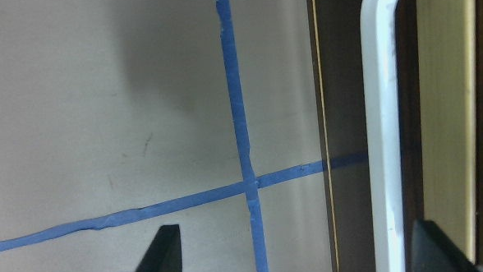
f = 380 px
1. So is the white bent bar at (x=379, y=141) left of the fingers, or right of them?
Right.
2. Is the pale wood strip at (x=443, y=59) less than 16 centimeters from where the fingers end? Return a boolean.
True
